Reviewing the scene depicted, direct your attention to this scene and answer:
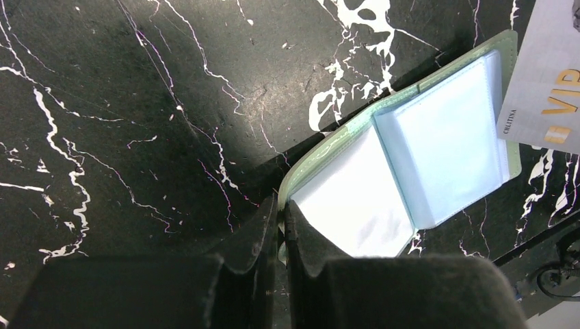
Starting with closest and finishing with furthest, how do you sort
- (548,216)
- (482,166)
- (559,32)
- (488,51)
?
1. (559,32)
2. (488,51)
3. (482,166)
4. (548,216)

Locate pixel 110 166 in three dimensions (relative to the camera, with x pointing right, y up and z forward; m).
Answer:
(-0.077, 0.000, 0.130)

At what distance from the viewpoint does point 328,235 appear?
0.168m

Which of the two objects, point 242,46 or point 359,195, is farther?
point 359,195

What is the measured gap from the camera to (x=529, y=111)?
0.150 meters

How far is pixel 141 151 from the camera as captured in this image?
132 mm

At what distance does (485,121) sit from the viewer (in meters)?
0.170

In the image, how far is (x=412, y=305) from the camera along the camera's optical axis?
3.0cm

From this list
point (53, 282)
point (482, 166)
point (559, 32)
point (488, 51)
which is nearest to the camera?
point (53, 282)

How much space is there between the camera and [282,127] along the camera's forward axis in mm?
148

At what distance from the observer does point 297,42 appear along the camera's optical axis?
5.26 inches

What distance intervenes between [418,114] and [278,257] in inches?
4.39

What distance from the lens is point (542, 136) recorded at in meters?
0.154

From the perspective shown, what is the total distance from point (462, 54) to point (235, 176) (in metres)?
0.143

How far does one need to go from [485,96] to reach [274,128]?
4.72 inches

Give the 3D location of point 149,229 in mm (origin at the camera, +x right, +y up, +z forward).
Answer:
(-68, -31, 148)

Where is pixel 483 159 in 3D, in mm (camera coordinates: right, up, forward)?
(123, 5, 181)

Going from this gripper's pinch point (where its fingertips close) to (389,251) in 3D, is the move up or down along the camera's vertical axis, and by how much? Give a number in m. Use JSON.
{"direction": "down", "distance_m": 0.037}

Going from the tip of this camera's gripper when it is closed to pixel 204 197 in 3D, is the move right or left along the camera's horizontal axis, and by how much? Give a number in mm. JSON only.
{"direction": "left", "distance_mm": 38}

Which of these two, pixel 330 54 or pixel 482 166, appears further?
pixel 482 166

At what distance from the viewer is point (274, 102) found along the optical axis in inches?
5.57

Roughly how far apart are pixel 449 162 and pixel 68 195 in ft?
0.655

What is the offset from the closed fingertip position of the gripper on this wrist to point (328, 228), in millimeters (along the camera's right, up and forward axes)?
(27, -17, 17)

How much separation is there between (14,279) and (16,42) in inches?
4.19

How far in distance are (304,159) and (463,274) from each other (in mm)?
125

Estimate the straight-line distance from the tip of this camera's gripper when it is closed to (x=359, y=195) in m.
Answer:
0.048

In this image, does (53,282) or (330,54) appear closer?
(53,282)
